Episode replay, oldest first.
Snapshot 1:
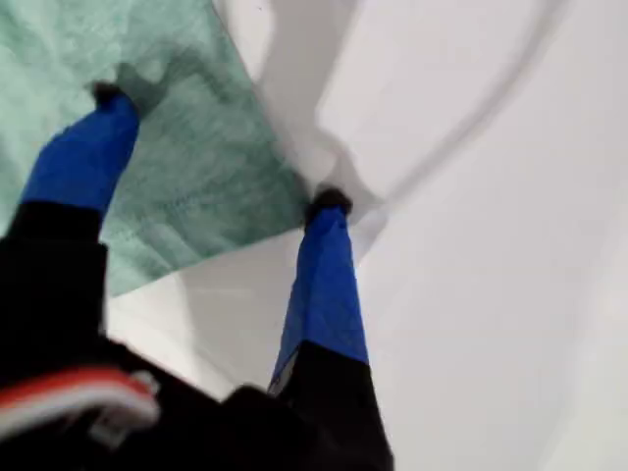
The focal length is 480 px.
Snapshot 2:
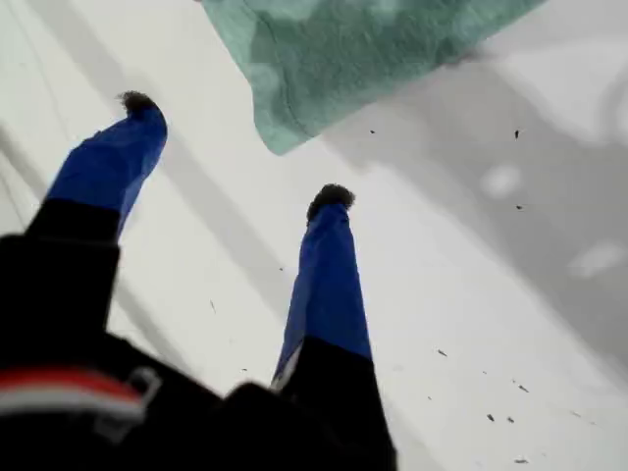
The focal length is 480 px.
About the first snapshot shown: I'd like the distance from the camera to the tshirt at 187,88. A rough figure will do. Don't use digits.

One hundred thirty-seven millimetres

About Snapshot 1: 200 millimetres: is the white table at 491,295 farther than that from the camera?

No

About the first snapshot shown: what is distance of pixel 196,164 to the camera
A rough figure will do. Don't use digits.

One hundred fifty millimetres

